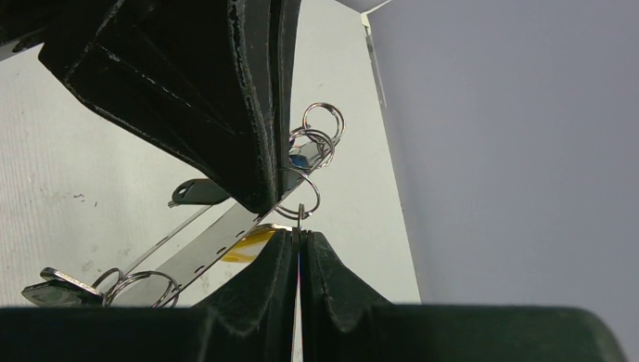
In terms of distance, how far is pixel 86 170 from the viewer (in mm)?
358

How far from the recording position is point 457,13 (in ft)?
2.506

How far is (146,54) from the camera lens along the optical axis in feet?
0.366

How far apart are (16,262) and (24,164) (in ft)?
0.260

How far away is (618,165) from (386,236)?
1.210ft

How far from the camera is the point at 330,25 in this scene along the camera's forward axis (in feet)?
2.454

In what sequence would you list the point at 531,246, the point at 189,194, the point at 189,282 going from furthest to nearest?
the point at 531,246 > the point at 189,194 > the point at 189,282

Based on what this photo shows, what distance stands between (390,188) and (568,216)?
0.296 meters

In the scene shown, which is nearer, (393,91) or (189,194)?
(189,194)

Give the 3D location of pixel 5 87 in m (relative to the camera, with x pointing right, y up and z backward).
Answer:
(-0.261, 0.078, -0.322)

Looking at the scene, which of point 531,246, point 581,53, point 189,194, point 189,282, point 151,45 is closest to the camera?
point 151,45

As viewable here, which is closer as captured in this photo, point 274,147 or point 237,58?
point 237,58

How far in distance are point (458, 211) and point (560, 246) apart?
0.176m

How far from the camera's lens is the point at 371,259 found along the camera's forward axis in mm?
682

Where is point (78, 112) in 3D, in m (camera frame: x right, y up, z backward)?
(-0.224, 0.063, -0.364)

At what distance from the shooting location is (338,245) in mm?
622

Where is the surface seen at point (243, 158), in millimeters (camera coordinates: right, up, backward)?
(-25, 7, -132)

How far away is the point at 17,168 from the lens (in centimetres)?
31.6

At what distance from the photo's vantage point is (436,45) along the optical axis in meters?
0.792

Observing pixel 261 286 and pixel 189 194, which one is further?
pixel 189 194

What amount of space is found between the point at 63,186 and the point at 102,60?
11.11 inches

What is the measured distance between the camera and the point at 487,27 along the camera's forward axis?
0.730 metres

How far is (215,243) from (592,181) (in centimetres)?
66.9
